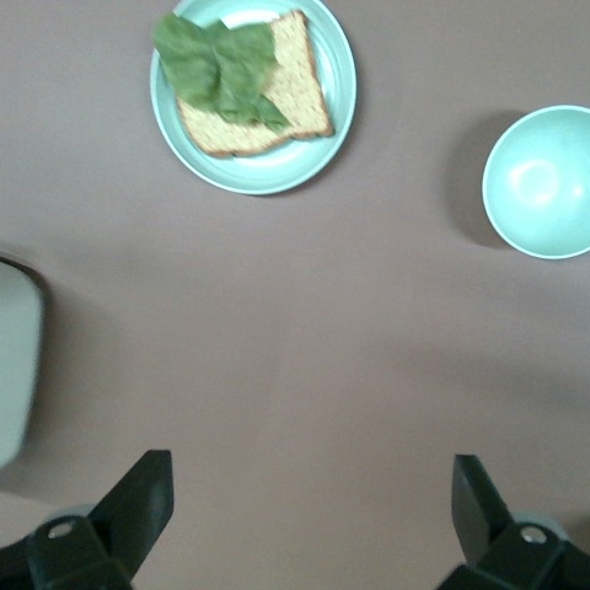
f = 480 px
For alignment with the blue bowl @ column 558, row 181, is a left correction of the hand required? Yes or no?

no

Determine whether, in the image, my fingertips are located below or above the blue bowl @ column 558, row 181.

below

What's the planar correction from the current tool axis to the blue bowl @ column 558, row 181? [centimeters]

right 22.3; up 15.3

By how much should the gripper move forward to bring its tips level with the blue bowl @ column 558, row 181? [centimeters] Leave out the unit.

32.0

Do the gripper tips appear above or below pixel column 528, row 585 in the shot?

above

